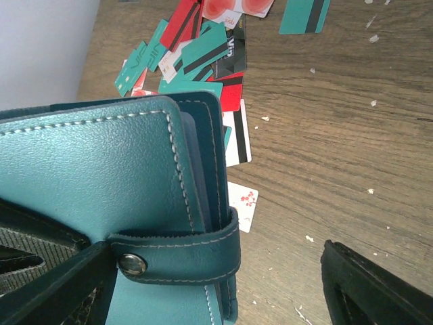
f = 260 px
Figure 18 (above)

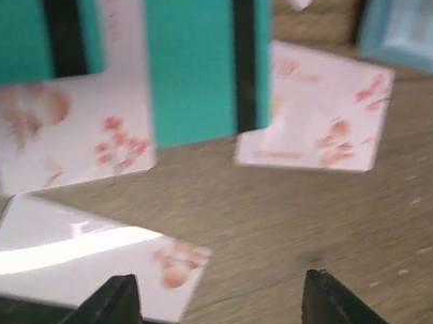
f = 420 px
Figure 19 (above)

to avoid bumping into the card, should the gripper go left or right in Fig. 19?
left
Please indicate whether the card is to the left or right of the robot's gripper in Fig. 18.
right
